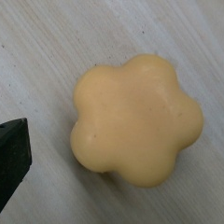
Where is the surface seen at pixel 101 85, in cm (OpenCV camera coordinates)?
(-0.5, -1.2, 9.4)

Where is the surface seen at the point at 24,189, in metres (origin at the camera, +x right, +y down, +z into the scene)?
(-0.052, 0.046, 0.120)

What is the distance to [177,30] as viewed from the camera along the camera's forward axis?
0.128 m

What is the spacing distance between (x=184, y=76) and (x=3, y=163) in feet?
0.357

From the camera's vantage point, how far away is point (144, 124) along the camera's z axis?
0.301 ft

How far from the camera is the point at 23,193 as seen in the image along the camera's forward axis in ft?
0.393

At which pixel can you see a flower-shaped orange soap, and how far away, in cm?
(135, 118), 9.2 cm

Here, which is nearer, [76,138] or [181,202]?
[76,138]

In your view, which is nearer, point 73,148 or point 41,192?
point 73,148

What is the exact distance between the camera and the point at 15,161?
0.076 m

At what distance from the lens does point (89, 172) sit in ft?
0.401

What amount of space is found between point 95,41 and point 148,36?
0.110ft

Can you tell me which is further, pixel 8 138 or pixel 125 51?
pixel 125 51

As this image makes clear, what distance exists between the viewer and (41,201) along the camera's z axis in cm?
12.0

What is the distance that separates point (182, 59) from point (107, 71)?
0.058 m

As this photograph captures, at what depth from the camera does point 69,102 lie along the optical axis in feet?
0.405

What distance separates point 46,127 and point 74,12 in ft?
0.240

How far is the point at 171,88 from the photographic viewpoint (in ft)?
0.311
